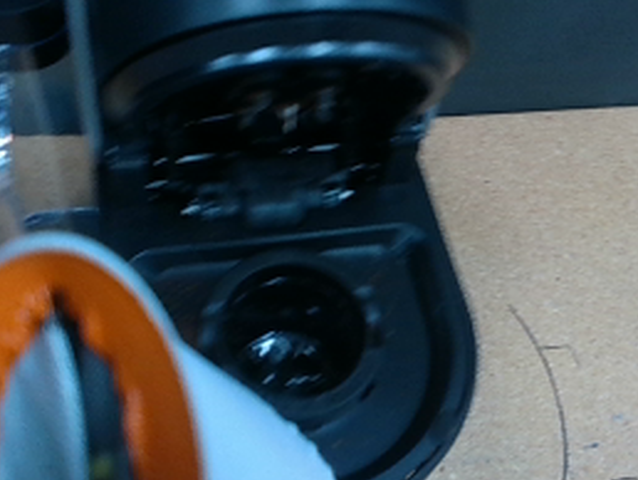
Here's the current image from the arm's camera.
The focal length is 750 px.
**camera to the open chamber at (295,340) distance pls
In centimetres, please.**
28.3 centimetres

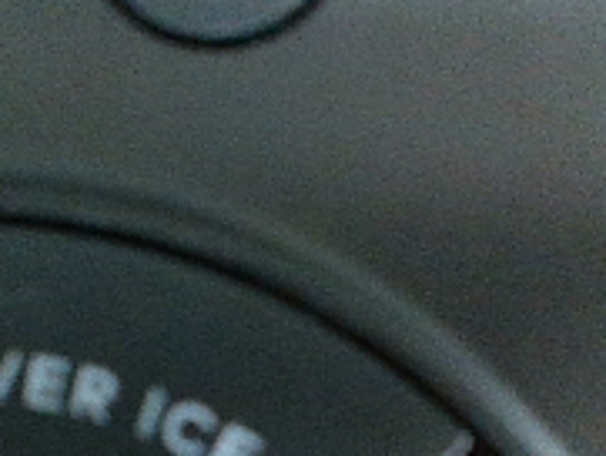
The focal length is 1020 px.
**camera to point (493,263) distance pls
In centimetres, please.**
4.6 centimetres

